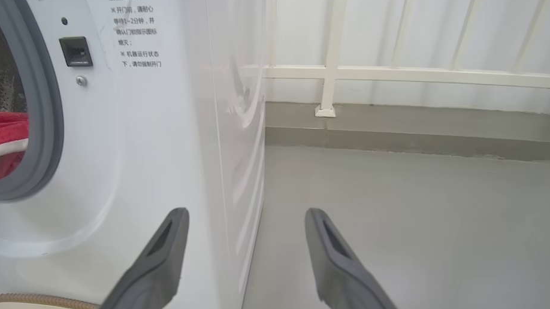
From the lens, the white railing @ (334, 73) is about 95.9 cm away.
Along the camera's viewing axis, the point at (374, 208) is 75.0 cm out.
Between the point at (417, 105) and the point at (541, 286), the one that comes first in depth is the point at (541, 286).
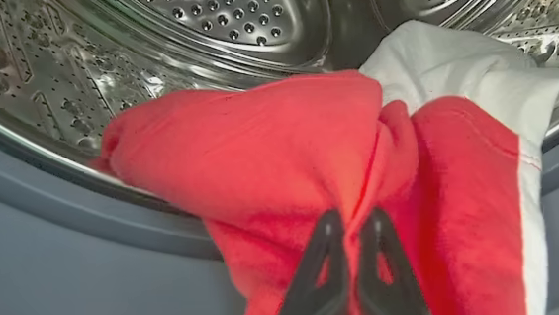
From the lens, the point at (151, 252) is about 19.6 cm away.
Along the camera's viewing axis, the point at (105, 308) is 17.4 cm out.
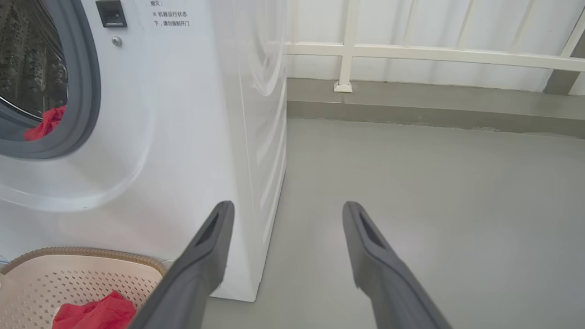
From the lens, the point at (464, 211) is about 65.3 cm away.
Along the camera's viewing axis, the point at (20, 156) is 32.2 cm out.
